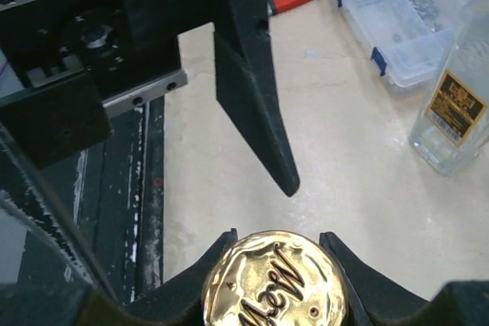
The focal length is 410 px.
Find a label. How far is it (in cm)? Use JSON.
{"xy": [455, 110], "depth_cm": 35.0}
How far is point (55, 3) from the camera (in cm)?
15.8
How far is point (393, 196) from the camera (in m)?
0.42
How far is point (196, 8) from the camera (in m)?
0.19
